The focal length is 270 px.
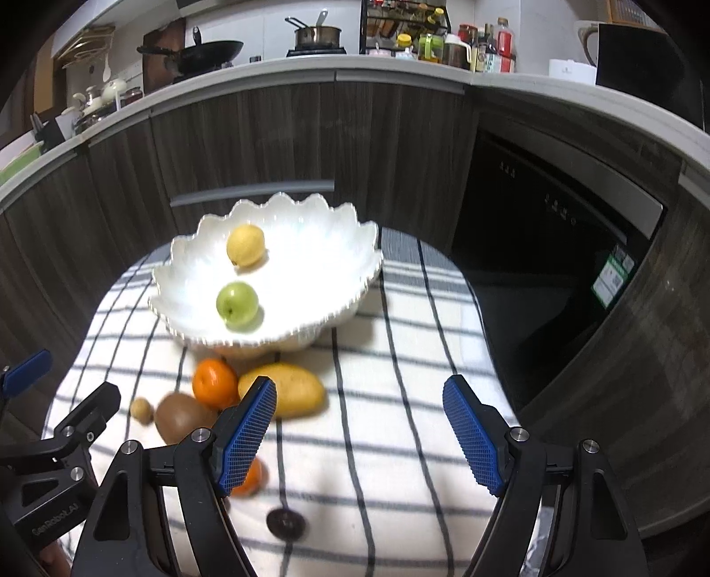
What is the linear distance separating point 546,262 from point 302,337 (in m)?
0.451

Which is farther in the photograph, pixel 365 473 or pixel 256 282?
pixel 256 282

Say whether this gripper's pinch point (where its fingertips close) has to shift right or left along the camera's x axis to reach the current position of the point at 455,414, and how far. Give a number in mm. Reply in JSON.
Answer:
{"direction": "right", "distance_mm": 37}

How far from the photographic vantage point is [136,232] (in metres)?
0.787

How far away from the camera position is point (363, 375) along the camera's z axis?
0.866 ft

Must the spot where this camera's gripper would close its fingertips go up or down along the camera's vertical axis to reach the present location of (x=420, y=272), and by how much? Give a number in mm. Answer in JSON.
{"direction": "up", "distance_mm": 84}

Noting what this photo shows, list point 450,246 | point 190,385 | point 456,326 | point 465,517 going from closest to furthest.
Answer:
point 465,517, point 190,385, point 456,326, point 450,246

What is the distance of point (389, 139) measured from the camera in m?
0.668

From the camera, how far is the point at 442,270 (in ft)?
1.265

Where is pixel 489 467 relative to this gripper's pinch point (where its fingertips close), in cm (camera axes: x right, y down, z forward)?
(3.8, 1.2, -6.4)

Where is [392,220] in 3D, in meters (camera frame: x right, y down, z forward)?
(0.108, -0.280, 0.864)

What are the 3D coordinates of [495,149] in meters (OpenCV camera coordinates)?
(0.334, -0.383, 0.528)

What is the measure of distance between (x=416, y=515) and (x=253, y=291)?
0.876 ft

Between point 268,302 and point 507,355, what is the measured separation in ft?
1.771

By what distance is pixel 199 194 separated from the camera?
73.9cm

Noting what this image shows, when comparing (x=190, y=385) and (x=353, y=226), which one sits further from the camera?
(x=353, y=226)

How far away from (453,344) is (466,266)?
57.3 centimetres

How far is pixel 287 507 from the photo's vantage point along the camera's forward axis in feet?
0.554

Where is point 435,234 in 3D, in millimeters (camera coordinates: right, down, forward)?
(268, -249, 906)

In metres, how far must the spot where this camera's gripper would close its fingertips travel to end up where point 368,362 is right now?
0.148

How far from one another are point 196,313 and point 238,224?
16.0 cm

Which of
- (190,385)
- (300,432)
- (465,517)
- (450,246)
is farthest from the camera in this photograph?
(450,246)

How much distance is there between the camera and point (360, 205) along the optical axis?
2.695 ft

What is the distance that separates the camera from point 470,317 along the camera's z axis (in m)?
0.322

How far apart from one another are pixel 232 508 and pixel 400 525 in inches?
5.35

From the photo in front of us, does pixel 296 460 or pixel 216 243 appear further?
pixel 216 243

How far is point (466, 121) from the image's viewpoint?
0.615 m
